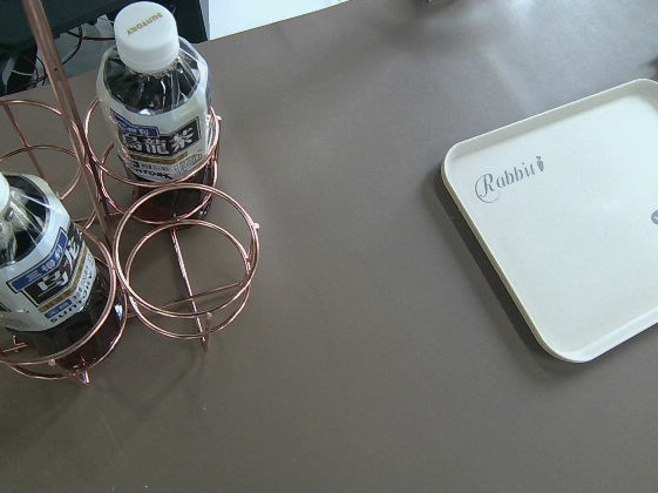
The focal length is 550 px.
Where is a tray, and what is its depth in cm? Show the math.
Pixel: (555, 189)
Opposite edges: (543, 112), (624, 339)
Size in the image = √((624 − 543)² + (339 − 112)²) = 241 px
Physical size ≈ 23.3 cm
Distance from the camera = focal length × physical size ÷ size in the image = 550 × 23.3 ÷ 241 = 53.2 cm
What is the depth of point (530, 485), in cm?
42.2
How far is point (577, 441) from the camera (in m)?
0.44
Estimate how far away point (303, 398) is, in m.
0.42
